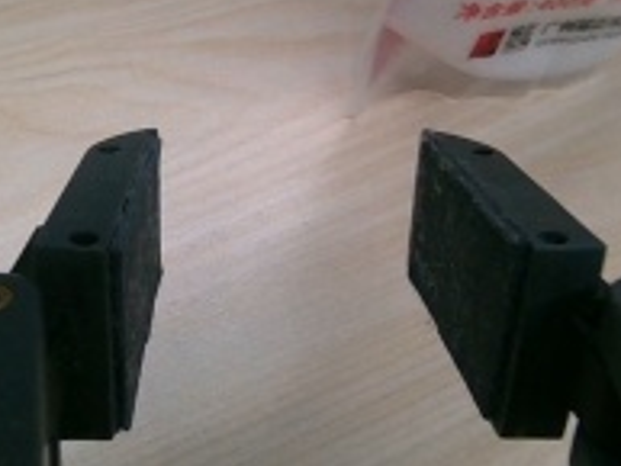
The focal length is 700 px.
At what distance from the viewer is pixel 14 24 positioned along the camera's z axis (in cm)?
18.0

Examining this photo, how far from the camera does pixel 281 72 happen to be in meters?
0.190

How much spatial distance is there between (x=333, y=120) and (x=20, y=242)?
85 mm

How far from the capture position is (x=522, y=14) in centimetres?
16.9

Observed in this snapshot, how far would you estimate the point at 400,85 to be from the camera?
0.633ft

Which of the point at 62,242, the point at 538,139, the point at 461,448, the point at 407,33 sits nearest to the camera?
the point at 62,242

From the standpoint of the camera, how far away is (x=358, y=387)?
0.485 ft

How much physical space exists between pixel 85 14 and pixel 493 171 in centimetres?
13.5

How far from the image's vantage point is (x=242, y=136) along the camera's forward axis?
6.92 inches

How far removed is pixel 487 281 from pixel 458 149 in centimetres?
2.6

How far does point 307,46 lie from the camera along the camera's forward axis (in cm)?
19.7

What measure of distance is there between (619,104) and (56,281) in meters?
0.183

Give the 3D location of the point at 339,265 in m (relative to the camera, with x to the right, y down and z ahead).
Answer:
(0.006, 0.007, 0.162)

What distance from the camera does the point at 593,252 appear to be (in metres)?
0.080

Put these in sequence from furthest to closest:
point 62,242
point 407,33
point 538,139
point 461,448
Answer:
1. point 538,139
2. point 407,33
3. point 461,448
4. point 62,242

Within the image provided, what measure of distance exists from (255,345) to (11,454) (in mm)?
96

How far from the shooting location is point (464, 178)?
0.097 metres

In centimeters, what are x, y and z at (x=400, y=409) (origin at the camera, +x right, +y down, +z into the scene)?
(1.8, 3.6, 14.7)

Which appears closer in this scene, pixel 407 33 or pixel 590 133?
pixel 407 33

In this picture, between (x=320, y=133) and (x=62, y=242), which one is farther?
(x=320, y=133)

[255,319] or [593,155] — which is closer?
[255,319]

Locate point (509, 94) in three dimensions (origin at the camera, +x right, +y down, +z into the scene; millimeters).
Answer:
(56, -40, 202)

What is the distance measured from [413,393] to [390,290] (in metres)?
0.024
